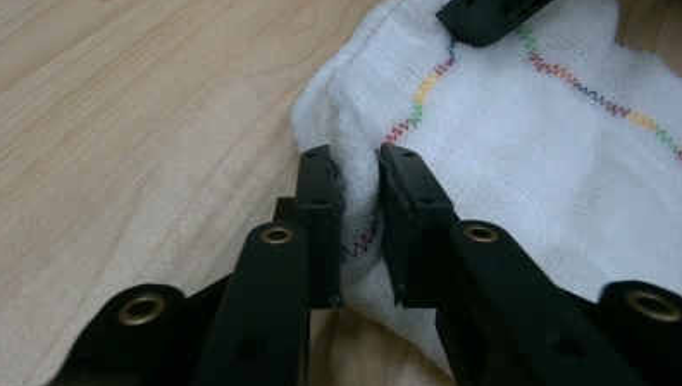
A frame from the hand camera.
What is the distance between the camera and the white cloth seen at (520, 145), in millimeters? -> Somewhere near 112 mm.
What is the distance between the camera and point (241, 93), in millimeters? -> Somewhere near 122 mm.
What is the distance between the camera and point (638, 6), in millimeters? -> Somewhere near 170 mm.
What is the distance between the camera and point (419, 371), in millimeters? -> Somewhere near 97 mm.
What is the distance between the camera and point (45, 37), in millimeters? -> Somewhere near 120 mm.
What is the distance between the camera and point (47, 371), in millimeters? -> Somewhere near 85 mm.
